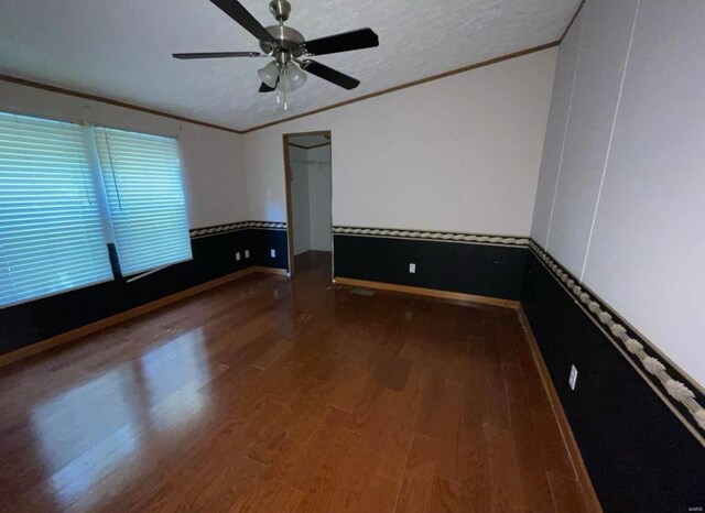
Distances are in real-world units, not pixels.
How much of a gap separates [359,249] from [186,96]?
2.55 metres

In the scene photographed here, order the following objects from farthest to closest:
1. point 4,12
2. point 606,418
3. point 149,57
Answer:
point 149,57 > point 4,12 > point 606,418

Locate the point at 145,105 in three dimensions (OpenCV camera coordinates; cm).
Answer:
(-215, -157, 279)

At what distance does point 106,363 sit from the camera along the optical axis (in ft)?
7.03

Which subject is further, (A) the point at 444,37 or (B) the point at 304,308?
(B) the point at 304,308

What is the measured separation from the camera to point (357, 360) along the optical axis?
85.1 inches

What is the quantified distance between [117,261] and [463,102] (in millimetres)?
4031

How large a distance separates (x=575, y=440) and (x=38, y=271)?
3.97 m

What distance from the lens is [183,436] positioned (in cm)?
149

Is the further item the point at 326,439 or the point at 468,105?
the point at 468,105

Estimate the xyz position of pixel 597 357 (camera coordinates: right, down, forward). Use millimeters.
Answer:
(1159, 477, 1271)

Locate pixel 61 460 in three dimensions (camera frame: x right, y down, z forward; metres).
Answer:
(-1.48, 1.03, 1.36)

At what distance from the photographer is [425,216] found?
3340 mm

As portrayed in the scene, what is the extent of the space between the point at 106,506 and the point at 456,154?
145 inches

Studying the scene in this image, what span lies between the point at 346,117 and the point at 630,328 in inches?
134

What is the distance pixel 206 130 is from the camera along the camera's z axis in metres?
3.58

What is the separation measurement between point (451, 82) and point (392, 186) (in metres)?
1.26

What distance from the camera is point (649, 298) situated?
98cm

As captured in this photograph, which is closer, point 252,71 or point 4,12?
point 4,12

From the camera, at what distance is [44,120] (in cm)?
218

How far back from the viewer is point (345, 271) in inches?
155

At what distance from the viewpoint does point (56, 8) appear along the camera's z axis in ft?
4.56

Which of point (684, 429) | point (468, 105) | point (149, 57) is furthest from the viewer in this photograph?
point (468, 105)
